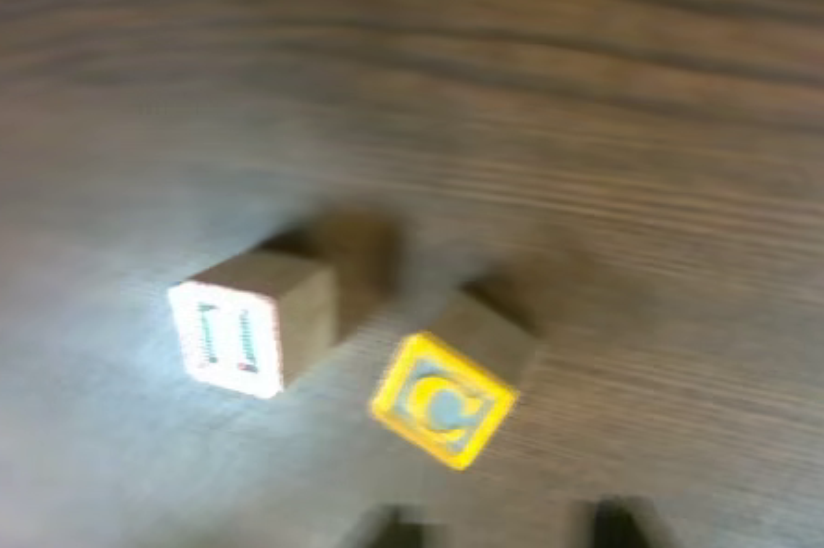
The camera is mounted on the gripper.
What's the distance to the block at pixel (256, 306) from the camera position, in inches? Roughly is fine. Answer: 6 in
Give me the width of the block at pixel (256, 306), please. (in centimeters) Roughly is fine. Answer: 5 cm
